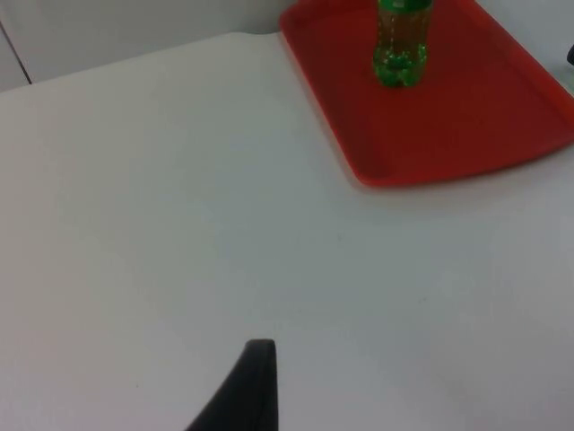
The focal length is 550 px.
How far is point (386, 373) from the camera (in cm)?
42.1
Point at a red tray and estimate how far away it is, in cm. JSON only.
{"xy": [485, 111], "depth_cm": 60.7}
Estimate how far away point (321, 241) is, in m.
0.509
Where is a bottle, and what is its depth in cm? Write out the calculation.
Pixel: (399, 58)
Endpoints: (378, 40), (426, 44)
Apparent span = sqrt((426 - 378)^2 + (44 - 40)^2) = 48 px
Actual span ≈ 5.4 cm
Depth = focal length * actual span / apparent span = 550 * 5.4 / 48 = 61.9 cm
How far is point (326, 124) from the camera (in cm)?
61.7
